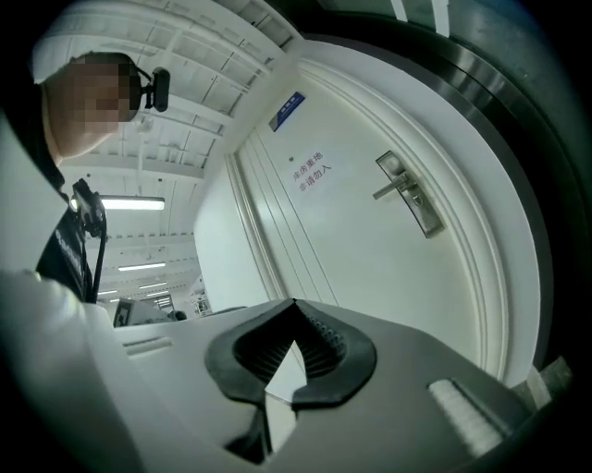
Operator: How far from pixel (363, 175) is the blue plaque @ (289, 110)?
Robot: About 25.9 in
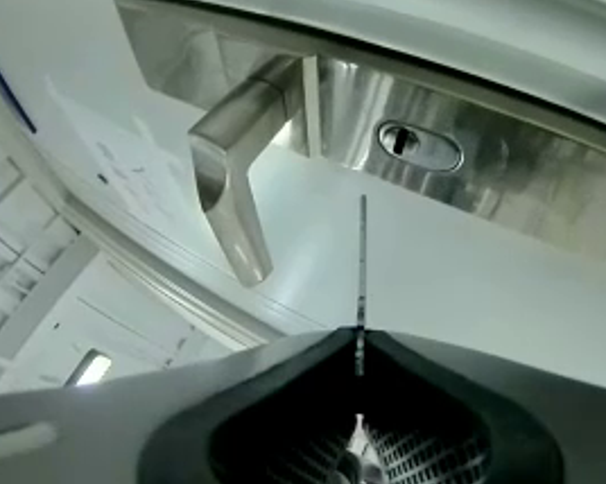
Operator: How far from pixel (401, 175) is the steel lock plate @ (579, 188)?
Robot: About 3.1 in
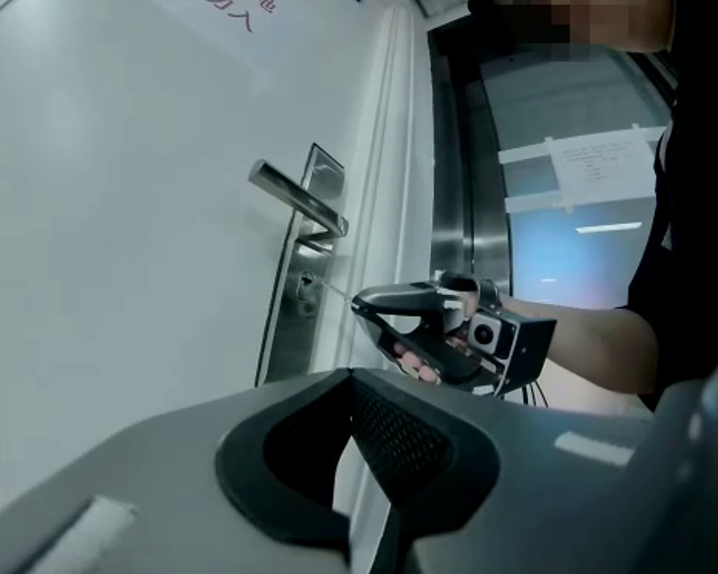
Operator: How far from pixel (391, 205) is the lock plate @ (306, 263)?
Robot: About 7.6 in
